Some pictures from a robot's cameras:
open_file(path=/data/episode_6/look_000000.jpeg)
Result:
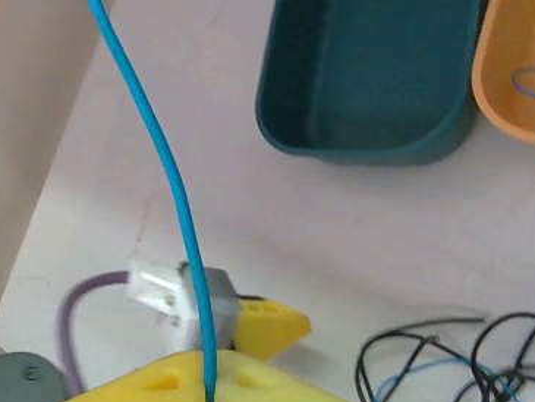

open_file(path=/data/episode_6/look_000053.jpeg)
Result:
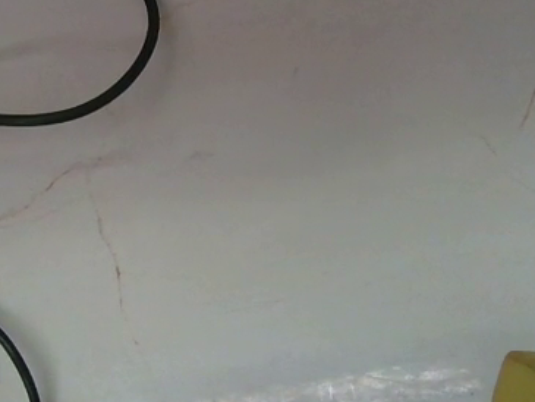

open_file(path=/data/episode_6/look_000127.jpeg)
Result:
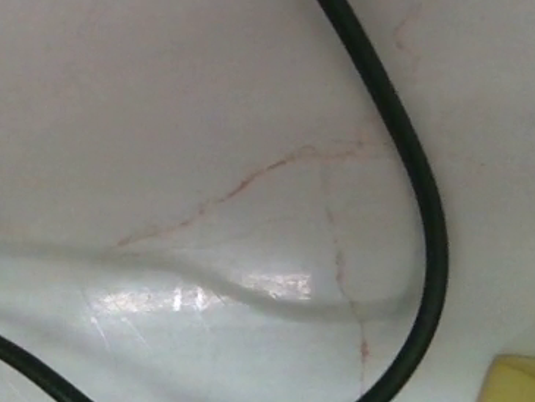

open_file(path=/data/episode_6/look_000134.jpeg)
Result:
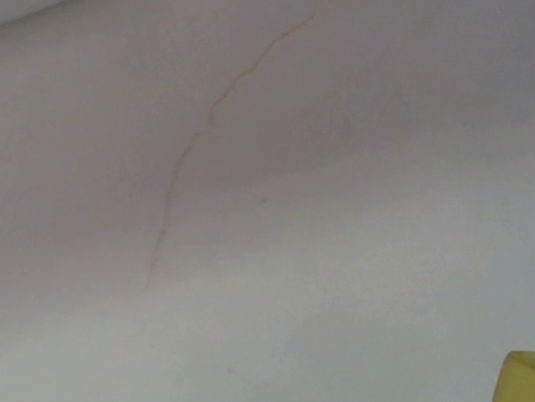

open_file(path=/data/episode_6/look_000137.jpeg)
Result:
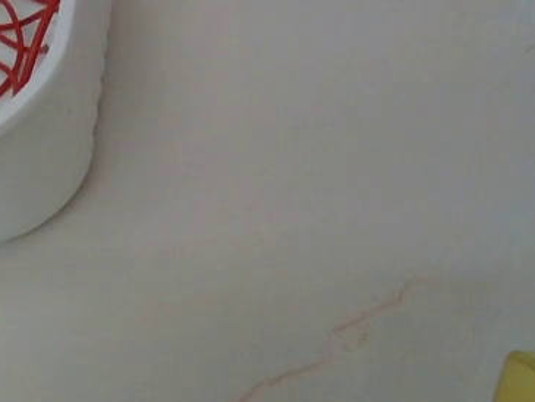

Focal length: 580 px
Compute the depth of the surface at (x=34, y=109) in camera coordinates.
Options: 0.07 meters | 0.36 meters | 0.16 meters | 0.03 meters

0.16 meters

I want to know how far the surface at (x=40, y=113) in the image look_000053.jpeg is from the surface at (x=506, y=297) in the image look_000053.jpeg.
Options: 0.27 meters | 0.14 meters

0.14 meters

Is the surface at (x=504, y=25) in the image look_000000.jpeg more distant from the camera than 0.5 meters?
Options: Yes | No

No

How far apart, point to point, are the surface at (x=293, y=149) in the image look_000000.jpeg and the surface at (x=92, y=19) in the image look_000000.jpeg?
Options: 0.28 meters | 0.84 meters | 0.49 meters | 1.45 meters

0.49 meters

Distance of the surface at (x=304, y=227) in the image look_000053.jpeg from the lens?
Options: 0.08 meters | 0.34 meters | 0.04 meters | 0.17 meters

0.17 meters

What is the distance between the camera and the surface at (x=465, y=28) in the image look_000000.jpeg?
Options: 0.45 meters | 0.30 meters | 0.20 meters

0.45 meters

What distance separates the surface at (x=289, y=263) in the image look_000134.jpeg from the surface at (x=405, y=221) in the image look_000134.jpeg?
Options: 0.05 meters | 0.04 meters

0.05 meters

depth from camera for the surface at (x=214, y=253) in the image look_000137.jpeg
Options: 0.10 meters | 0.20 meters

0.20 meters

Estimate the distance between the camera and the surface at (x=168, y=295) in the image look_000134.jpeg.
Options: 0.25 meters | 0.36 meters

0.25 meters

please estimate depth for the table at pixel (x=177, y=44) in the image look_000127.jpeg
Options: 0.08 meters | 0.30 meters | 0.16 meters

0.08 meters

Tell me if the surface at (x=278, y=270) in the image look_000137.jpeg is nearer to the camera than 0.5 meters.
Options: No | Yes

Yes

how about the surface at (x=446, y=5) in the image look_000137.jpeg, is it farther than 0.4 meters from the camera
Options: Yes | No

No

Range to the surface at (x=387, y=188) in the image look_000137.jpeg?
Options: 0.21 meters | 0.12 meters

0.21 meters

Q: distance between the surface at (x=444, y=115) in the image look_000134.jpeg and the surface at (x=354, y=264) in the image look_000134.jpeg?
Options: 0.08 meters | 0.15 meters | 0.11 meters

0.08 meters

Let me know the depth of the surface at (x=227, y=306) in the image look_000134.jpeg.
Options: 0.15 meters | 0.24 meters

0.24 meters

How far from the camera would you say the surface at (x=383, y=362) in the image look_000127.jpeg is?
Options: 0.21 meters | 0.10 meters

0.10 meters

